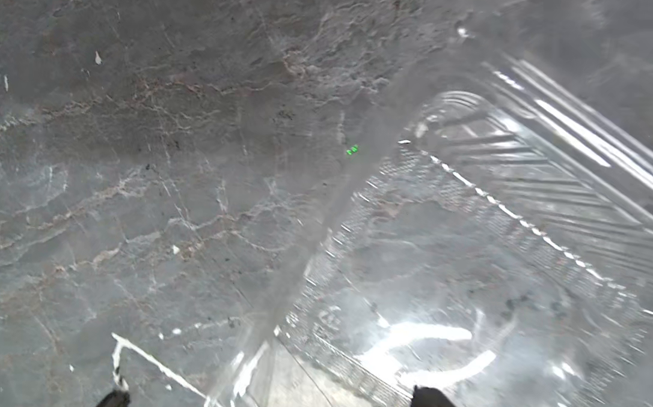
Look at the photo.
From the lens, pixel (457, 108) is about 16.7 cm away.
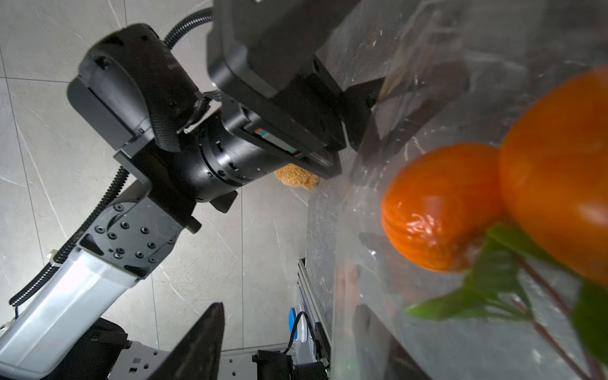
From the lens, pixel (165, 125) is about 13.1 cm away.
